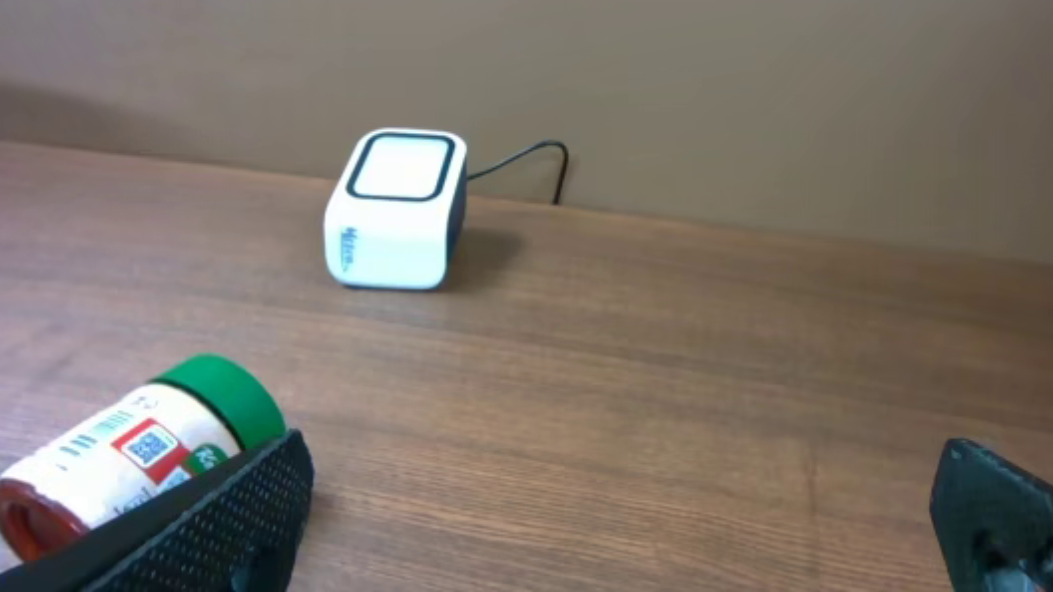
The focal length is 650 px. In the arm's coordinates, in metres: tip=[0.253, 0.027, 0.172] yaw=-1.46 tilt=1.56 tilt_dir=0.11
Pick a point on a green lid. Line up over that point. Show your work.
Green lid: at (210, 375)
Spot straight below the gripper: below the image
Error right in the image ≈ -0.177 m
Error up in the image ≈ 0.158 m
Image right, in the arm's axes = (cos(yaw), sin(yaw)) = (cos(-1.46), sin(-1.46)) = (0.111, -0.994)
Image up, in the arm's axes = (-sin(yaw), cos(yaw)) = (0.994, 0.111)
Move = error right · image right + error up · image up = -0.177 · (0.111, -0.994) + 0.158 · (0.994, 0.111) = (0.137, 0.193) m
New position = tip + move = (0.253, 0.027) + (0.137, 0.193) = (0.390, 0.220) m
Length of the move = √(0.137² + 0.193²) = 0.237 m
Lined up to begin with (within 0.02 m)? 0.237 ≥ 0.02, so no
